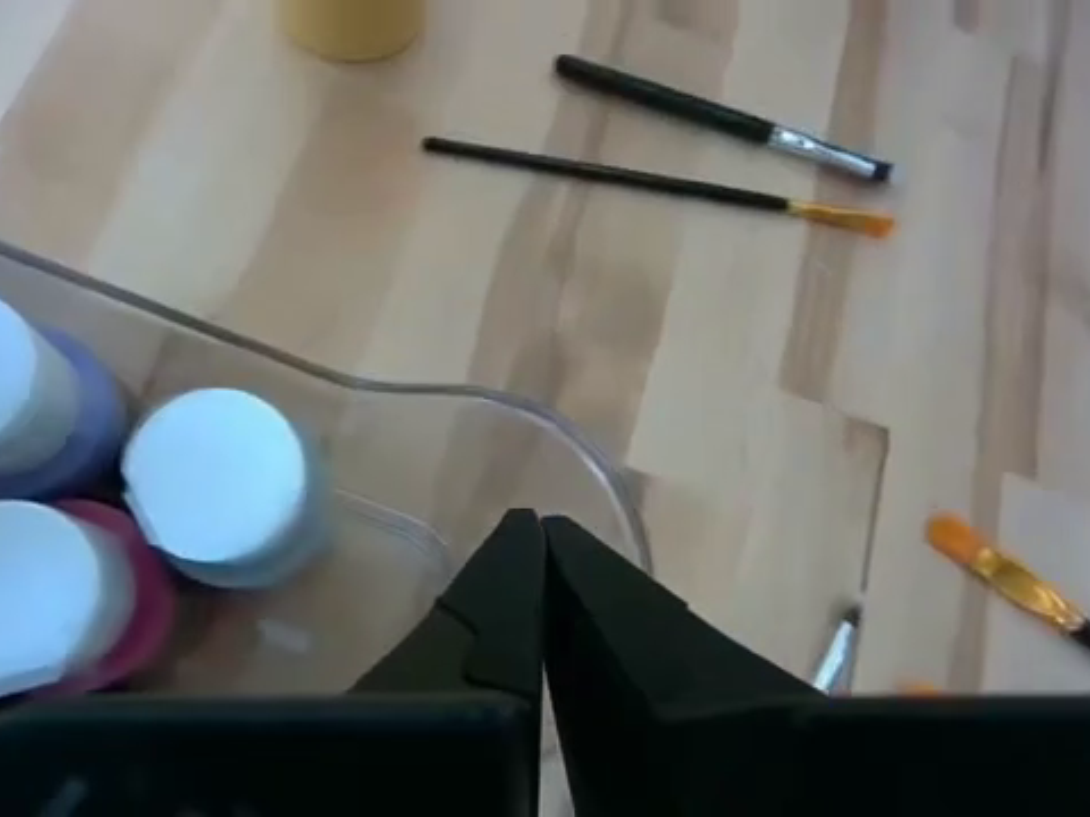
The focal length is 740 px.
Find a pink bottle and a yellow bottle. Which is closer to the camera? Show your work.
Pink bottle: at (35, 597), depth ≈ 9.4 cm
Yellow bottle: at (341, 32), depth ≈ 22.1 cm
Comparison: 9.4 < 22.1
Answer: pink bottle
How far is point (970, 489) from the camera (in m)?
0.24
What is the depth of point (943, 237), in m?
0.26
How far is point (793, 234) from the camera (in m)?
0.25
